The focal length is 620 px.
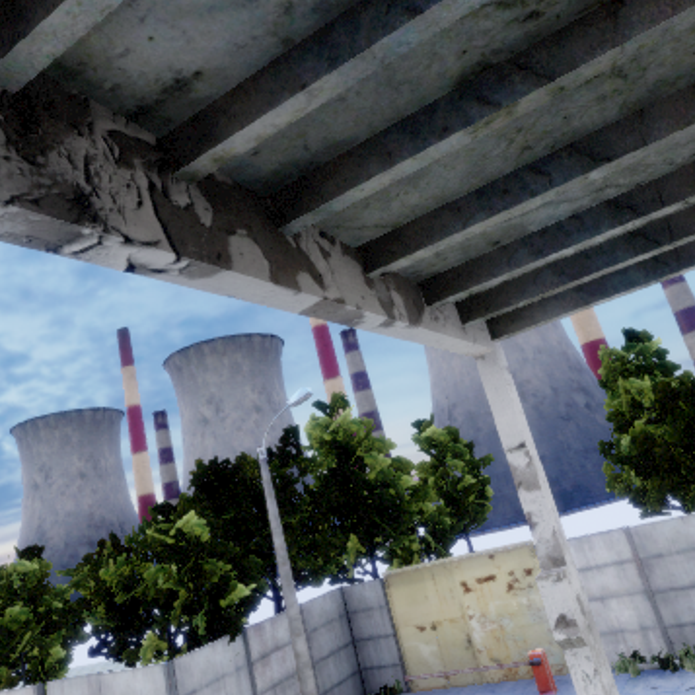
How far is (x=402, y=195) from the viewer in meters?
4.92

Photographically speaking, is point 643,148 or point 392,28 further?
point 643,148

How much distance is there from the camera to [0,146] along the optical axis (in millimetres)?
2687

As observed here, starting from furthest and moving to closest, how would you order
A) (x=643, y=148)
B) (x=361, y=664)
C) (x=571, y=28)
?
(x=361, y=664)
(x=643, y=148)
(x=571, y=28)

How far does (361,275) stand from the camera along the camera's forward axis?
545 centimetres

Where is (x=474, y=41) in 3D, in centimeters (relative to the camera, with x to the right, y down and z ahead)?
(74, -178, 348)

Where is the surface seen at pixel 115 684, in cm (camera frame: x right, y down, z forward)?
(-630, 908, 1778)

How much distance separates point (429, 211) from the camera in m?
5.25

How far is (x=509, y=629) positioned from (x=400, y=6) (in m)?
21.5

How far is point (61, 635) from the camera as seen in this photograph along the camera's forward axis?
24.3 metres

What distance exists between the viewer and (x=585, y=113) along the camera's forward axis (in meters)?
4.36

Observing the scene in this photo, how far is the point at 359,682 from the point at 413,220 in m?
22.2

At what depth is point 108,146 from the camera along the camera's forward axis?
128 inches

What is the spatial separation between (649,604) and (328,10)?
66.8 ft

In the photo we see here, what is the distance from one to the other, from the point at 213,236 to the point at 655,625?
783 inches

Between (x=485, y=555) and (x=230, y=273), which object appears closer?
(x=230, y=273)

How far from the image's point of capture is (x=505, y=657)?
20.9 m

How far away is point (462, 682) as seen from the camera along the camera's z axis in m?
21.6

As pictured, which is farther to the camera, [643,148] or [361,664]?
[361,664]

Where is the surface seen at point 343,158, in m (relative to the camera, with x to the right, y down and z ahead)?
(-0.03, -1.32, 4.22)

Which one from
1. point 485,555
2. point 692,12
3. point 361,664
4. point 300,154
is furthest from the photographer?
point 361,664

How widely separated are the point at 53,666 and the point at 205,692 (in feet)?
27.5

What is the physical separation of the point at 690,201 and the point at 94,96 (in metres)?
4.92
